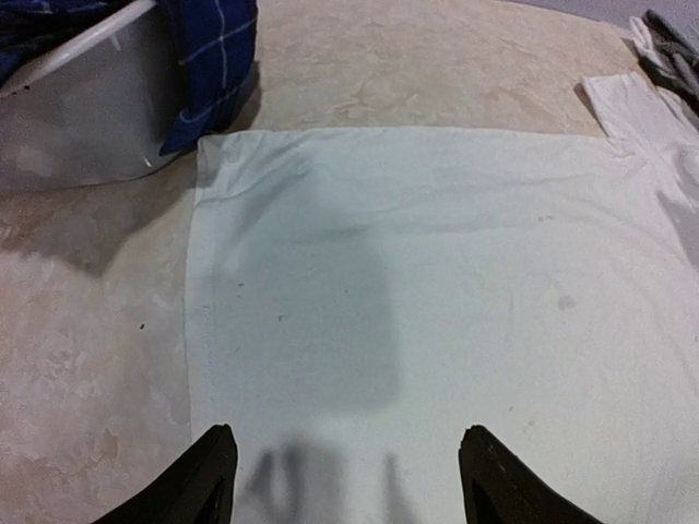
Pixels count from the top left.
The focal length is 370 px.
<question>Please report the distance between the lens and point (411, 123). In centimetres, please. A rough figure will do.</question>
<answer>30</answer>
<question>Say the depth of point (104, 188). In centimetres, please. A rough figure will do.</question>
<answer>26</answer>
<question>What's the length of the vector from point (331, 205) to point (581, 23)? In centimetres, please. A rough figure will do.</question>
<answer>51</answer>
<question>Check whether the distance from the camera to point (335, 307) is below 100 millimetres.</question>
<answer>No.</answer>
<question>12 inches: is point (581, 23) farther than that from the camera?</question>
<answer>Yes.</answer>
